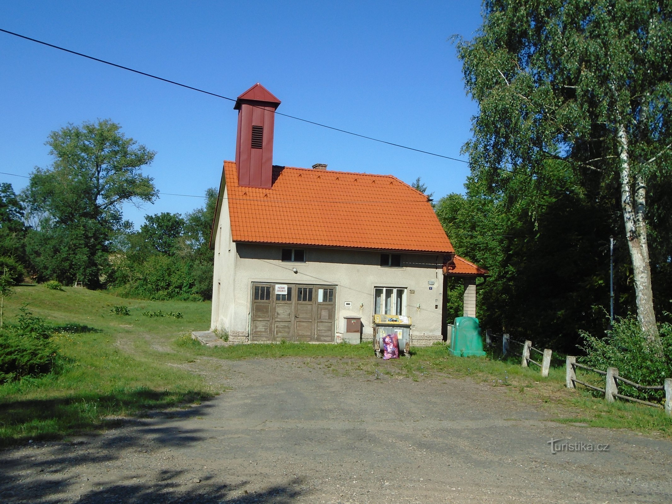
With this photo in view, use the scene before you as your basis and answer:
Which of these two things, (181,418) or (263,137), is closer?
(181,418)

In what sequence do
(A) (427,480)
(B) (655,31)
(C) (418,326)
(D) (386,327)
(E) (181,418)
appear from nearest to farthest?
(A) (427,480), (E) (181,418), (B) (655,31), (D) (386,327), (C) (418,326)

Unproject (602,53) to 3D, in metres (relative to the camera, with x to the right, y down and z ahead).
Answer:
(6.75, -5.05, 14.23)

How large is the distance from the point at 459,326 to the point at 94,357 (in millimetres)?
11587

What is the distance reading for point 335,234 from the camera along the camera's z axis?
22.1 meters

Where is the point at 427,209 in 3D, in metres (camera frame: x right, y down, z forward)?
(4.03, -1.86, 24.84)

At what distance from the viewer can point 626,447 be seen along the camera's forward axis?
8273mm

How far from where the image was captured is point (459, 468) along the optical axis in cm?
682

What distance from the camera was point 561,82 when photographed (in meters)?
15.5

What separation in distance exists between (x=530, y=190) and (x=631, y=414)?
27.0 ft

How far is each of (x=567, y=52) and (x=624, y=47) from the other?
1.37 meters

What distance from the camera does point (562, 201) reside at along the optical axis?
24.8m

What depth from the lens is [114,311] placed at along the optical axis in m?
36.3

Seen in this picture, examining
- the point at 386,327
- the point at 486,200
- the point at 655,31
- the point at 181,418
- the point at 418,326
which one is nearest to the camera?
the point at 181,418

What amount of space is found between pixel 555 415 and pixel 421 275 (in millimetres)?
12106

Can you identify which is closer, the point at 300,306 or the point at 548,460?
the point at 548,460

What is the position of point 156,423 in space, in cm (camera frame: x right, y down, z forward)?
(-281, 269, 881)

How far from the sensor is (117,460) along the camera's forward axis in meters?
6.66

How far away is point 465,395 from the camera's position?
40.9ft

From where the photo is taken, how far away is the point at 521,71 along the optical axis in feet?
53.8

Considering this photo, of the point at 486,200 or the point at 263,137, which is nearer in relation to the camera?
the point at 263,137

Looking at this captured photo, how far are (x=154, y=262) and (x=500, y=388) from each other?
1881 inches

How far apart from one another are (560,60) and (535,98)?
1257 mm
